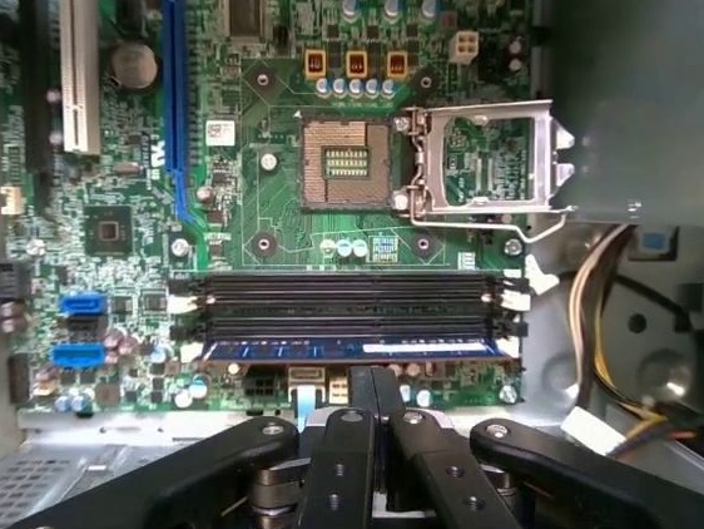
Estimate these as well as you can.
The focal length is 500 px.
the empty processor socket grip opening	3.9 cm
the ram distance from lens	22.0 cm
